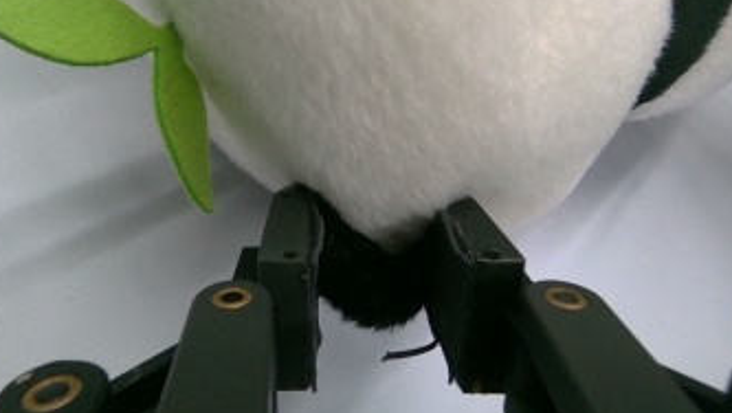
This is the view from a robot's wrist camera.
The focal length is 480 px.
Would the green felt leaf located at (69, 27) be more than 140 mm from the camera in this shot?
No
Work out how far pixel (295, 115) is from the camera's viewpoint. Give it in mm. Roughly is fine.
That's 87 mm.
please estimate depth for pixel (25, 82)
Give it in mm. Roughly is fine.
Its depth is about 120 mm.
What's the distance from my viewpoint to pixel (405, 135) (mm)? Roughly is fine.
About 87 mm.
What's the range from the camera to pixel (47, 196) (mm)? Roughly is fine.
I'd say 112 mm.
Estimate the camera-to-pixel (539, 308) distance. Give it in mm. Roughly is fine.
It's 69 mm away.
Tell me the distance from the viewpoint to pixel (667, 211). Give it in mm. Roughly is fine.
About 247 mm from the camera.
